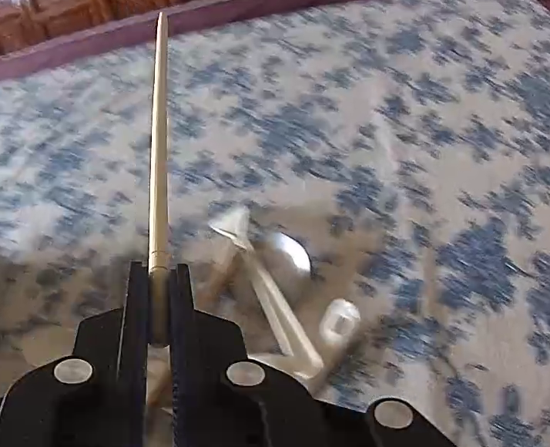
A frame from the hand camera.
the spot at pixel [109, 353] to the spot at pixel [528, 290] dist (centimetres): 23.2
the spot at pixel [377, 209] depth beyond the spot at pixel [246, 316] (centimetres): 4.1
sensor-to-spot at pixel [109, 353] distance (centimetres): 8.7
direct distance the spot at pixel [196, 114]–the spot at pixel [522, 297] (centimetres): 34.6
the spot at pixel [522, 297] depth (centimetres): 23.7
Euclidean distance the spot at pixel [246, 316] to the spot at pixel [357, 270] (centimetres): 6.9
